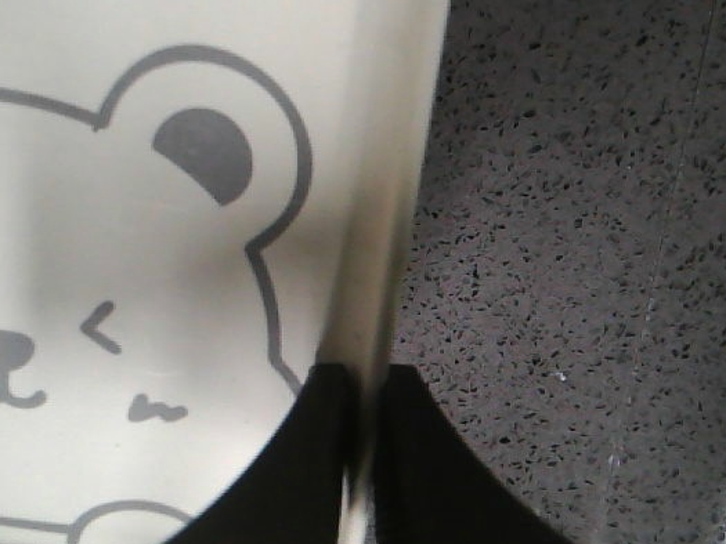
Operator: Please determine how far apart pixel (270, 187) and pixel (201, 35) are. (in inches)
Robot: 1.1 inches.
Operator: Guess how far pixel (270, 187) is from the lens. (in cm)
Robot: 12.4 centimeters.
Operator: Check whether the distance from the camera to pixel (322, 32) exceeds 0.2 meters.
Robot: No.
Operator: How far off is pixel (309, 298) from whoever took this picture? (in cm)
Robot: 13.0 centimeters.
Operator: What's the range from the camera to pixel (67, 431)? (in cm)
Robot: 13.8 centimeters.
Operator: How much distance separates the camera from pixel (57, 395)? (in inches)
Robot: 5.4 inches.
